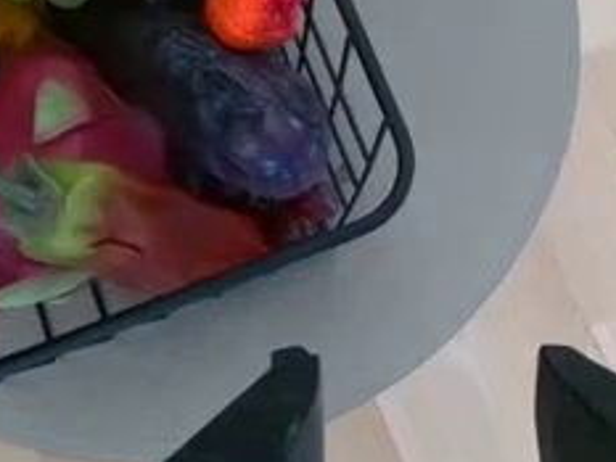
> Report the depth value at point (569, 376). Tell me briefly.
Somewhere near 9.3 centimeters.
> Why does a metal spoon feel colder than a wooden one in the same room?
Metal conducts heat away from your hand faster than wood does.
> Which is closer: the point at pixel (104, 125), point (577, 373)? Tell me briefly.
That's point (577, 373).
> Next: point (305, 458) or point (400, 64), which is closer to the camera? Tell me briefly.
I'd say point (305, 458).
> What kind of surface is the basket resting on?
A smooth, rounded grey surface
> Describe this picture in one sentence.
A dark wire basket holding colorful produce, including a red and green pepper-like item and a dark purple one, sits on a rounded grey surface, with dark gripper fingers at the bottom edge.
